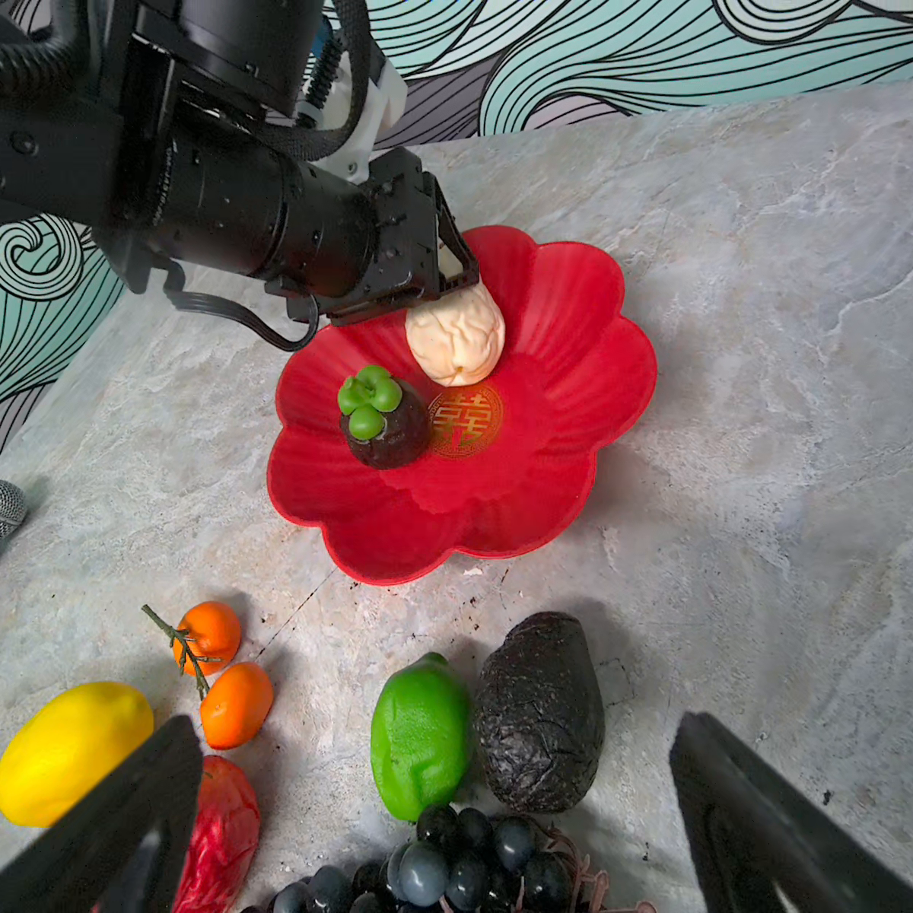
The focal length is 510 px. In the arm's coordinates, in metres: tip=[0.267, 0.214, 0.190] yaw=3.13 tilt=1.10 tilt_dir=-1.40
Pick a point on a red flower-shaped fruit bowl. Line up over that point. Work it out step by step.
Red flower-shaped fruit bowl: at (497, 486)
Going straight down, the gripper lands at: (547, 785)
Gap right in the picture ≈ -0.018 m
Gap up in the picture ≈ 0.155 m
Picture right, in the arm's axes = (cos(yaw), sin(yaw)) = (cos(3.13), sin(3.13)) = (-1.000, 0.012)
Picture up, in the arm's axes = (-sin(yaw), cos(yaw)) = (-0.012, -1.000)
Move = gap right * picture right + gap up * picture up = -0.018 * (-1.000, 0.012) + 0.155 * (-0.012, -1.000) = (0.016, -0.155) m
New position = tip + move = (0.267, 0.214) + (0.016, -0.155) = (0.283, 0.059) m
Distance to move = sqrt(0.016^2 + (-0.155)^2) = 0.156 m
Lined up before the move (within 0.02 m)? 0.156 >= 0.02, so no
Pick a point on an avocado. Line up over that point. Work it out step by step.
Avocado: at (538, 698)
Going straight down, the gripper lands at: (547, 785)
Gap right in the picture ≈ 0.001 m
Gap up in the picture ≈ 0.029 m
Picture right, in the arm's axes = (cos(yaw), sin(yaw)) = (cos(3.13), sin(3.13)) = (-1.000, 0.012)
Picture up, in the arm's axes = (-sin(yaw), cos(yaw)) = (-0.012, -1.000)
Move = gap right * picture right + gap up * picture up = 0.001 * (-1.000, 0.012) + 0.029 * (-0.012, -1.000) = (-0.001, -0.029) m
New position = tip + move = (0.267, 0.214) + (-0.001, -0.029) = (0.266, 0.185) m
Distance to move = sqrt((-0.001)^2 + (-0.029)^2) = 0.029 m
Lined up before the move (within 0.02 m)? 0.029 >= 0.02, so no
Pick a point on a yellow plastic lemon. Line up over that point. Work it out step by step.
Yellow plastic lemon: at (87, 730)
Going straight down, the gripper lands at: (547, 785)
Gap right in the picture ≈ -0.252 m
Gap up in the picture ≈ 0.030 m
Picture right, in the arm's axes = (cos(yaw), sin(yaw)) = (cos(3.13), sin(3.13)) = (-1.000, 0.012)
Picture up, in the arm's axes = (-sin(yaw), cos(yaw)) = (-0.012, -1.000)
Move = gap right * picture right + gap up * picture up = -0.252 * (-1.000, 0.012) + 0.030 * (-0.012, -1.000) = (0.252, -0.033) m
New position = tip + move = (0.267, 0.214) + (0.252, -0.033) = (0.519, 0.181) m
Distance to move = sqrt(0.252^2 + (-0.033)^2) = 0.254 m
Lined up before the move (within 0.02 m)? 0.254 >= 0.02, so no
